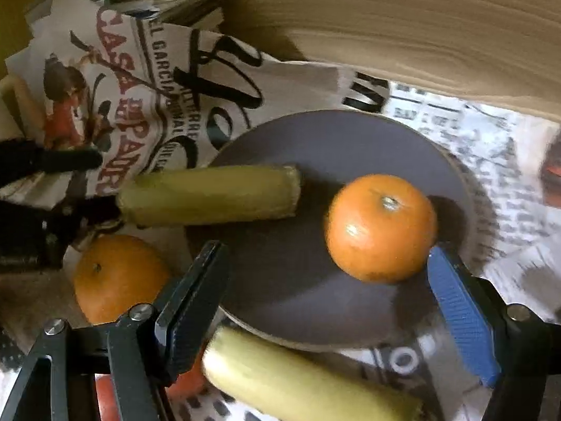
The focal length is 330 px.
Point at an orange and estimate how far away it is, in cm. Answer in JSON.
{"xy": [381, 222], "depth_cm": 16.8}
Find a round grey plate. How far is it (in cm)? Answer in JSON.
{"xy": [288, 293], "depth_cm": 17.8}
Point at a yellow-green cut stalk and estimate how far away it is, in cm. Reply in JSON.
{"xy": [369, 416], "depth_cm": 11.2}
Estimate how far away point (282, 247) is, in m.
0.204
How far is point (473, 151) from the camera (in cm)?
27.4
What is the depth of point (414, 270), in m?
0.170
